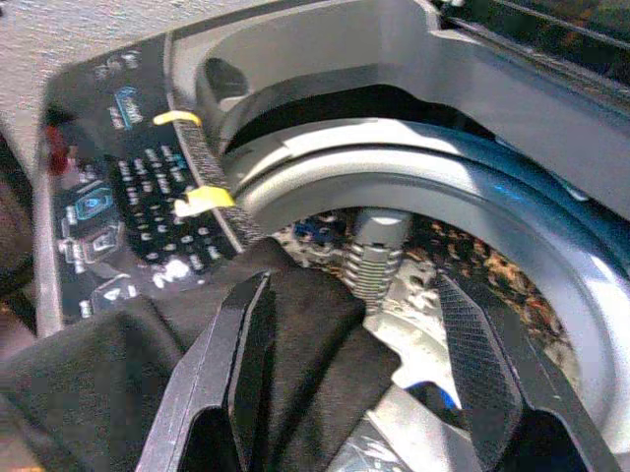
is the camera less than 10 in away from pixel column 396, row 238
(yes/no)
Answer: No.
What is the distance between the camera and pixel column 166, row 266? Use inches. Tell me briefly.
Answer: It's about 7 in away.
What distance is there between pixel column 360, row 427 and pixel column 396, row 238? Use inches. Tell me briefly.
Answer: ~17 in
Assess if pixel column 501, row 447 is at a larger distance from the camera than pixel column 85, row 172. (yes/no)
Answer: No.
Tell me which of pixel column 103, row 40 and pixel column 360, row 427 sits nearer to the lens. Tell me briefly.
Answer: pixel column 360, row 427
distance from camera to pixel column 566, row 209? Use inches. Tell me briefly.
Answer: Depth: 14 in.
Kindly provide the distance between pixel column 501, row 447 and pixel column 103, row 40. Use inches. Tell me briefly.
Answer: Best guess: 22 in.
